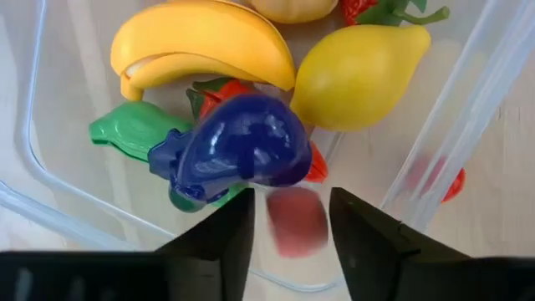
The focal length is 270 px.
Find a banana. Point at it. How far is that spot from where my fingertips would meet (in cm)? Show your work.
Where the fingertips would meet: at (295, 200), depth ≈ 11.0 cm
Banana: at (190, 37), depth ≈ 12.2 cm
Forward = object depth − fingertip depth = 12.2 − 11.0 = 1.2 cm
Right of the fingertips ≈ -4.6 cm
Down from the fingertips ≈ -7.2 cm
Distance = √(forward² + right² + down²) = √(1.2² + (-4.6)² + (-7.2)²) = 8.6 cm
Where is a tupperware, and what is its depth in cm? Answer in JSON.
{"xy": [78, 188], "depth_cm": 18.3}
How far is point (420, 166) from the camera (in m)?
0.149
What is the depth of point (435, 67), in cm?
13.9
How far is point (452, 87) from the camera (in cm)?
13.9
